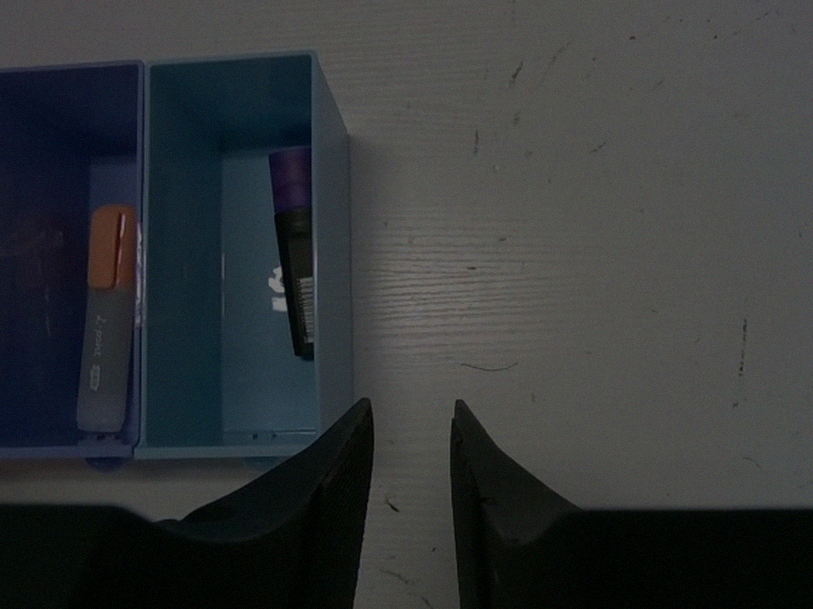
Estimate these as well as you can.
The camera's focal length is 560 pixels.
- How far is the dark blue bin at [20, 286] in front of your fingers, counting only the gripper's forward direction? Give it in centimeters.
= 10.1
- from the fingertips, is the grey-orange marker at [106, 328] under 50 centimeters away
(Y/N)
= Y
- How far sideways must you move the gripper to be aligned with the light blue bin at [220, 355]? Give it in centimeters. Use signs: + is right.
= -10.6
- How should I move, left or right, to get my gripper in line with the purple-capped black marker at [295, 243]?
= left
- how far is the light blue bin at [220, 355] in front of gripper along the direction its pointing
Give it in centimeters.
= 9.9
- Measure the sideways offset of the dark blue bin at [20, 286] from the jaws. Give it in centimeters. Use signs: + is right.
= -18.4
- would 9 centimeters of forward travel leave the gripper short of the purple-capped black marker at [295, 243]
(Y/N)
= Y
